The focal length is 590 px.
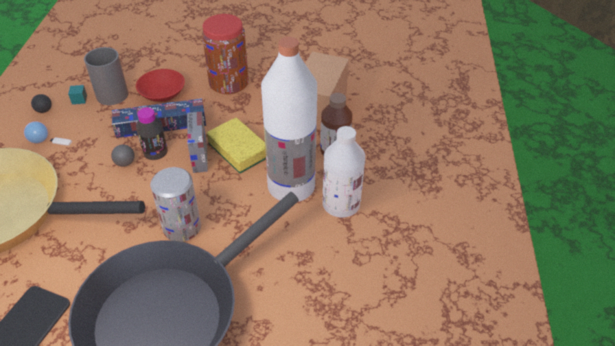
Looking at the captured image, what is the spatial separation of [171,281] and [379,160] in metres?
0.46

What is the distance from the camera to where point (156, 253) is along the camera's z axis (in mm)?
949

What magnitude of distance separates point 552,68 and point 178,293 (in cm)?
232.5

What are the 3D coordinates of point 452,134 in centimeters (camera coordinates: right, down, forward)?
(29.5, -7.9, 119.4)

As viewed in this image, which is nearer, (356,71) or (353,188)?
(353,188)

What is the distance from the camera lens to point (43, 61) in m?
1.36

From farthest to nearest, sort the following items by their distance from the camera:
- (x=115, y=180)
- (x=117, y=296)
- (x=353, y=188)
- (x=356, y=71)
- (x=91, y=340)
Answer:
(x=356, y=71) > (x=115, y=180) > (x=353, y=188) > (x=117, y=296) > (x=91, y=340)

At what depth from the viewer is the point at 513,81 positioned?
8.668 ft

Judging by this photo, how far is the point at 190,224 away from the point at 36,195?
1.030ft

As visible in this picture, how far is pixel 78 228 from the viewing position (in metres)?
1.02

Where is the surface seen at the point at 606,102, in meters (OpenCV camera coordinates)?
(1.293, -0.304, 2.542)

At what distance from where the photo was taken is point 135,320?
0.89m

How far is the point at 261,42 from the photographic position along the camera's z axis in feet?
4.65

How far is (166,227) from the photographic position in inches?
38.36

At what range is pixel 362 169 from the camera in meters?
0.98

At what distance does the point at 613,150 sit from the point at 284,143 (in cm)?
186.2

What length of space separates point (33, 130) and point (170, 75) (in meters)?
0.31

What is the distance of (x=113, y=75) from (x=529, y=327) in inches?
35.79

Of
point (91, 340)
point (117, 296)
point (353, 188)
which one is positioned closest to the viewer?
point (91, 340)

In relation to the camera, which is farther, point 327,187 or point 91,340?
point 327,187

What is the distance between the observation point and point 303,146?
3.189 ft

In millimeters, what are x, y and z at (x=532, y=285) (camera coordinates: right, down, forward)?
(362, 182, 945)

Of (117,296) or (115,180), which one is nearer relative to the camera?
(117,296)
